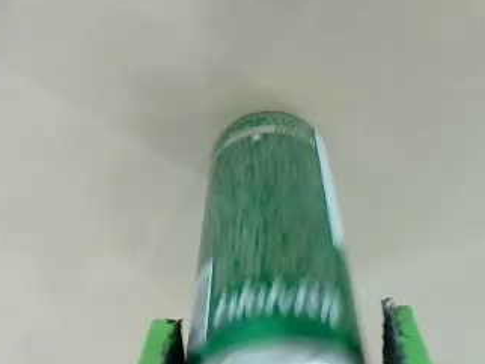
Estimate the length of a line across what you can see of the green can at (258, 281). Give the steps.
Real span ≈ 4.4 cm
Edges: (198, 281), (348, 281)
Span in the image = 348 − 198 = 150 px
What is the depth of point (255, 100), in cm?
22.9
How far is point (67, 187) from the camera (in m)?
0.25
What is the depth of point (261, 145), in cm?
20.9
